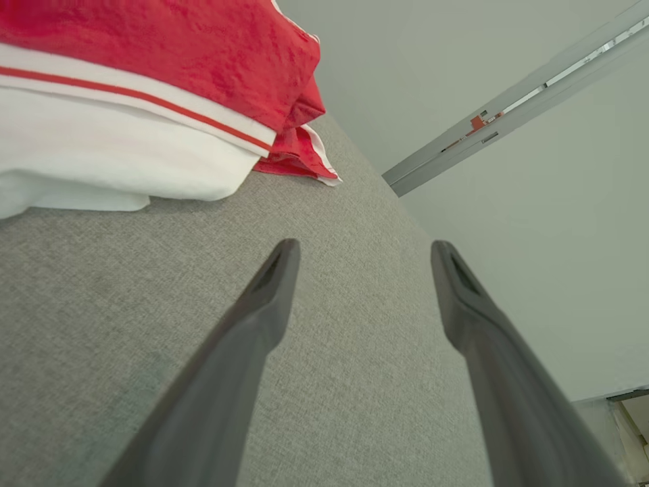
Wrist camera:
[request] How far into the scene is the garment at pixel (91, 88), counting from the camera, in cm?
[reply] 15.4
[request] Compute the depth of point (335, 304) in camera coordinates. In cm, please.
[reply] 23.7
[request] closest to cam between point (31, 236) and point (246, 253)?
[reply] point (31, 236)
